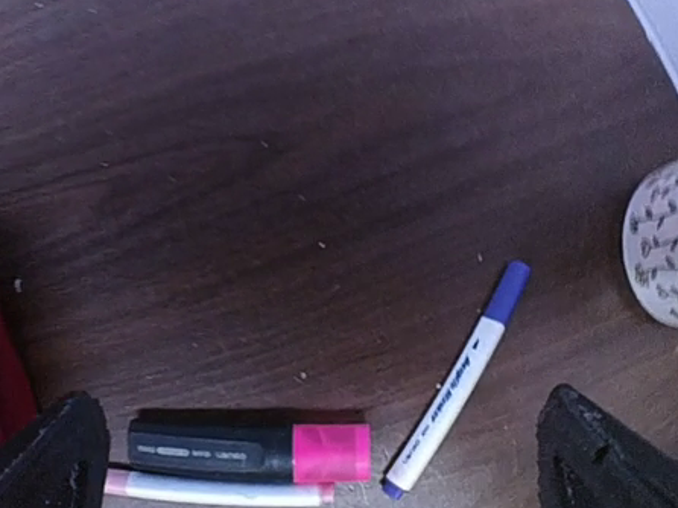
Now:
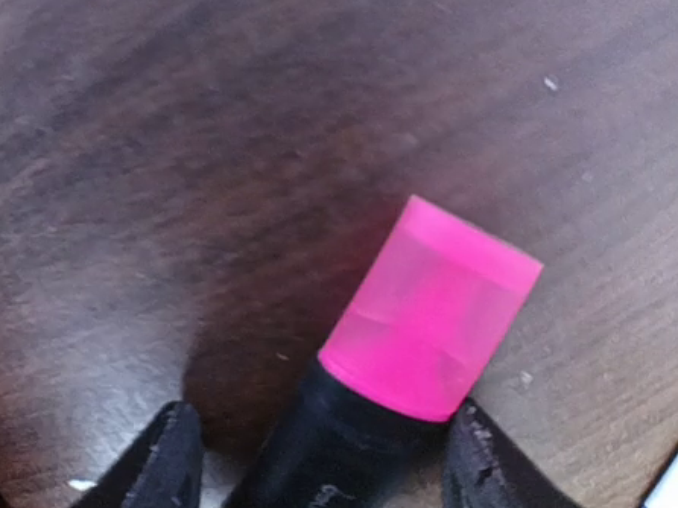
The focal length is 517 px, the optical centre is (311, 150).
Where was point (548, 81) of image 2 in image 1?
[320, 243]
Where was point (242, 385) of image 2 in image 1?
[176, 355]
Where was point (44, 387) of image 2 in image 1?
[86, 348]
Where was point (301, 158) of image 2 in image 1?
[213, 264]
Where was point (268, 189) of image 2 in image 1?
[199, 274]
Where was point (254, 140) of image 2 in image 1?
[196, 254]
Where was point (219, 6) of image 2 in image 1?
[190, 200]
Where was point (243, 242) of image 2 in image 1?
[186, 293]
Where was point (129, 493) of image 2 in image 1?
on the gripper
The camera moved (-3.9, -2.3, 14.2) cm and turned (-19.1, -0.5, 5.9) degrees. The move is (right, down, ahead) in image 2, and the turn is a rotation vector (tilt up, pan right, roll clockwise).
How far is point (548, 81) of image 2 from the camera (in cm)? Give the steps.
Match in image 1: (320, 243)
Lens distortion: too large to triangulate
Depth by eye ≈ 9.3 cm
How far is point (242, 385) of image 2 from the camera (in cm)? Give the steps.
Match in image 1: (176, 355)
Lens distortion: too large to triangulate
Depth by eye ≈ 9.3 cm
